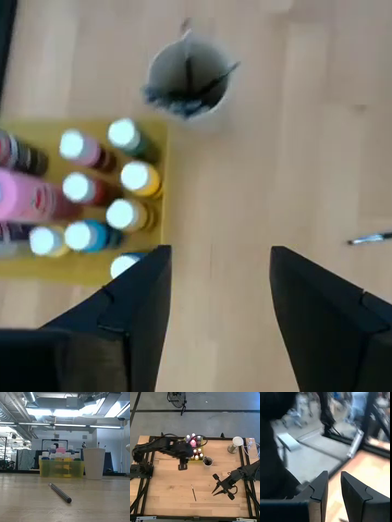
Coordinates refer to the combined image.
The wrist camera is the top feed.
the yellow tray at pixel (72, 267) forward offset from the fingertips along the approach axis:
29 centimetres.
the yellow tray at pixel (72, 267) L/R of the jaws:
Left.
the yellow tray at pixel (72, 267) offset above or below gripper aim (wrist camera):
18 centimetres down.
